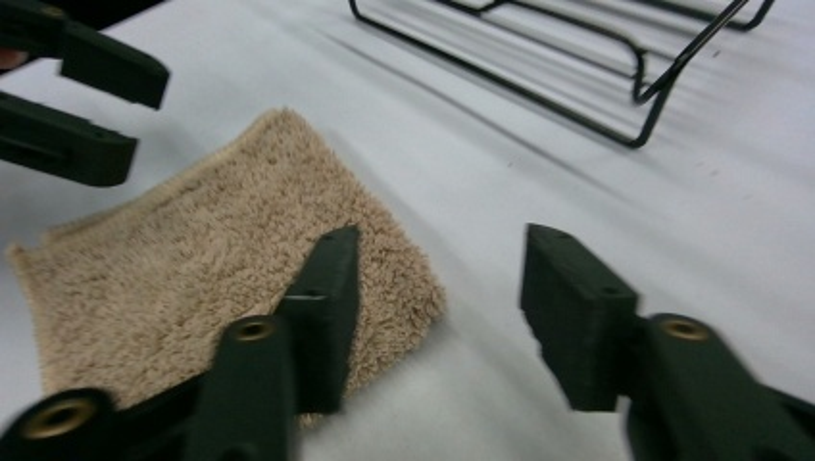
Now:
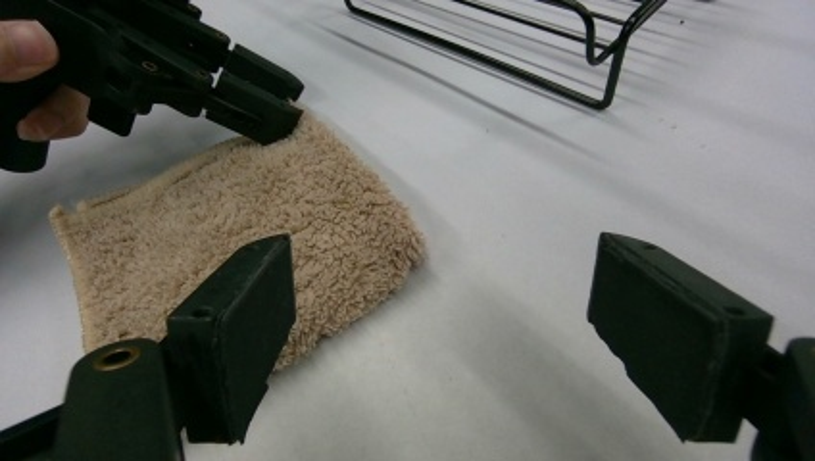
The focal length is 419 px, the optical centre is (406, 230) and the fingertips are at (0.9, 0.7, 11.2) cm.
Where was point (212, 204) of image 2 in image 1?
[199, 239]
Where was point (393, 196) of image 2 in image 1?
[409, 241]
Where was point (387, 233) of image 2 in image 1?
[404, 286]
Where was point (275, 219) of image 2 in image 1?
[273, 261]
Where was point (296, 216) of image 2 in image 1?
[297, 257]
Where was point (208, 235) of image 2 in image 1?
[195, 276]
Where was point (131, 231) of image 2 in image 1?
[103, 268]
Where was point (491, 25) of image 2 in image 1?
[516, 48]
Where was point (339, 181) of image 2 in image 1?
[346, 220]
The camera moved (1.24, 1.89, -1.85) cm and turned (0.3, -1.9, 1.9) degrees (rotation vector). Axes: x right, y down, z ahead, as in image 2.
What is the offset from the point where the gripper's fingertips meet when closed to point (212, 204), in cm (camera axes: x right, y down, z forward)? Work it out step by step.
Match in image 1: (199, 239)
Lens distortion: small
With the camera's turn undone = (199, 239) rotated by (-0.3, 1.9, -1.9) degrees = (216, 248)
Shift in y = 248 - 204 = 44 px
Pixels from centre = 248 - 230 = 18 px
Depth = (focal length × move down - pixels from centre × move ahead) / shift = (419 × 1.89 - 18 × (-1.85)) / 44 = (791.91 - (-33.3)) / 44 = 825.21 / 44 = 18.8 cm
Right of the camera = (x - centre x) × depth / focal length = (212 - 406) × 18.8 / 419 = -8.7 cm
Down from the camera = (y - centre y) × depth / focal length = (204 - 230) × 18.8 / 419 = -1.2 cm
Offset = (right, down, depth) - fingertips = (-8.7, -1.2, 18.8) - (0.9, 0.7, 11.2) = (-9.6, -1.9, 7.6) cm
Between the fingers? no
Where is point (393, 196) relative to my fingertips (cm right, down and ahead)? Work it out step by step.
Match in image 1: (409, 241)
Lens distortion: small
With the camera's turn undone = (409, 241) rotated by (-0.3, 1.9, -1.9) degrees = (423, 243)
Shift in y = 243 - 196 = 47 px
Pixels from centre = 243 - 230 = 13 px
Depth = (focal length × move down - pixels from centre × move ahead) / shift = (419 × 1.89 - 13 × (-1.85)) / 47 = (791.91 - (-24.05)) / 47 = 815.96 / 47 = 17.4 cm
Right of the camera = (x - centre x) × depth / focal length = (393 - 406) × 17.4 / 419 = -0.5 cm
Down from the camera = (y - centre y) × depth / focal length = (196 - 230) × 17.4 / 419 = -1.4 cm
Offset = (right, down, depth) - fingertips = (-0.5, -1.4, 17.4) - (0.9, 0.7, 11.2) = (-1.4, -2.1, 6.2) cm
Between the fingers? no
